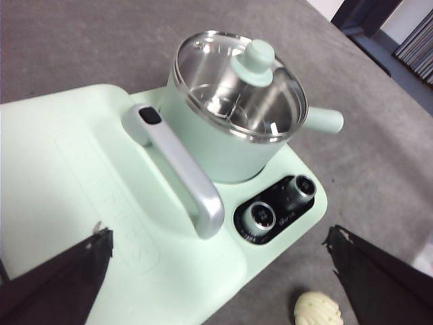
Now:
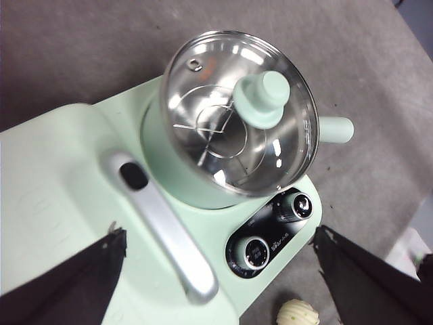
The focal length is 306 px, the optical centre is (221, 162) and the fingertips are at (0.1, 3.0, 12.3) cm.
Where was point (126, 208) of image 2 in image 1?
[143, 153]
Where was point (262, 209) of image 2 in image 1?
[268, 189]
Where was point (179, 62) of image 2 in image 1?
[187, 45]
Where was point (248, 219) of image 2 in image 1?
[255, 195]
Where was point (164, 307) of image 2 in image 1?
[174, 234]
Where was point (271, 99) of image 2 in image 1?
[260, 55]
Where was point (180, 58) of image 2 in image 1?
[187, 44]
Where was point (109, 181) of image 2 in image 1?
[130, 133]
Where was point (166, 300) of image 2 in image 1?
[176, 229]
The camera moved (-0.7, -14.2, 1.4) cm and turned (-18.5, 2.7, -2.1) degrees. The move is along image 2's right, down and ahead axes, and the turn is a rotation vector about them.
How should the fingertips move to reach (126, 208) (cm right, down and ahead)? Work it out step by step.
Match in image 1: (143, 153)
Lens distortion: small
Corrected for the turn = (143, 153) rotated by (18.5, -2.7, 2.1) degrees = (124, 45)
Shift in y = 45 − 208 = -163 px
Pixels from centre = 45 − 162 = -117 px
Depth = (focal length × move down − pixels from centre × move ahead) ÷ shift = (306 × (-14.2) − (-117) × 1.4) ÷ (-163) = (-4345.2 − (-163.8)) ÷ (-163) = -4181.4 ÷ (-163) = 25.7 cm
Right of the camera = (x − centre x) × depth ÷ focal length = (126 − 221) × 25.7 ÷ 306 = -8.0 cm
Down from the camera = (y − centre y) × depth ÷ focal length = (208 − 162) × 25.7 ÷ 306 = 3.9 cm
Offset = (right, down, depth) − fingertips = (-8.0, 3.9, 25.7) − (0.1, 3.0, 12.3) = (-8.1, 0.9, 13.4) cm
Between the fingers? no
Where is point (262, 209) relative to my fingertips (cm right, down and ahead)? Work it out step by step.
Match in image 1: (268, 189)
Lens distortion: small
Corrected for the turn = (268, 189) rotated by (18.5, -2.7, 2.1) degrees = (255, 90)
Shift in y = 90 − 209 = -119 px
Pixels from centre = 90 − 162 = -72 px
Depth = (focal length × move down − pixels from centre × move ahead) ÷ shift = (306 × (-14.2) − (-72) × 1.4) ÷ (-119) = (-4345.2 − (-100.8)) ÷ (-119) = -4244.4 ÷ (-119) = 35.7 cm
Right of the camera = (x − centre x) × depth ÷ focal length = (262 − 221) × 35.7 ÷ 306 = 4.8 cm
Down from the camera = (y − centre y) × depth ÷ focal length = (209 − 162) × 35.7 ÷ 306 = 5.5 cm
Offset = (right, down, depth) − fingertips = (4.8, 5.5, 35.7) − (0.1, 3.0, 12.3) = (4.7, 2.5, 23.4) cm
Between the fingers? no
